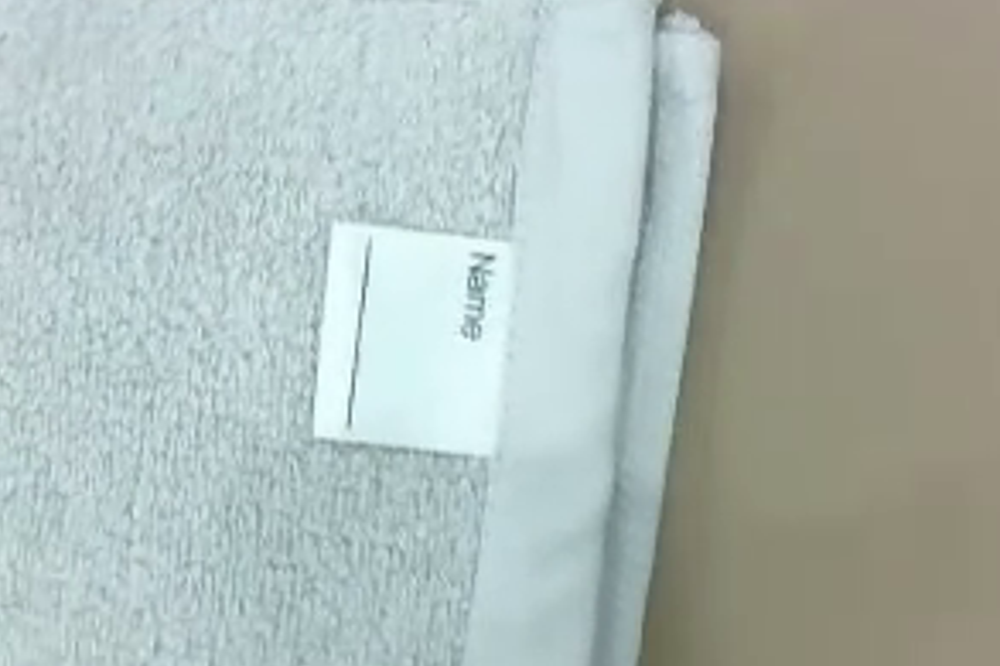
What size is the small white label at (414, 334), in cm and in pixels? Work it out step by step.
True size: about 3.1 cm
Edge pixels: (403, 445), (425, 234)
Size in pixels = sqrt((425 - 403)^2 + (445 - 234)^2) = 212 px
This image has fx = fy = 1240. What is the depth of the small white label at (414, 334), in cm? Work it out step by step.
Distance from the camera = focal length * true size / size in pixels = 1240 * 3.1 / 212 = 18.1 cm
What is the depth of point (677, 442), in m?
0.178
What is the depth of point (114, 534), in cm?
18.9
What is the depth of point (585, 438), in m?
0.177
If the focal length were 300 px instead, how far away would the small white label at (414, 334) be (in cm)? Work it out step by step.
Distance from the camera = focal length * true size / size in pixels = 300 * 3.1 / 212 = 4.4 cm
